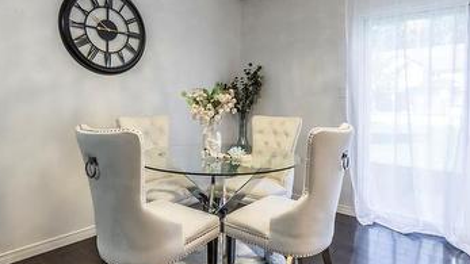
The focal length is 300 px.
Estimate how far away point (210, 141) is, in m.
2.268
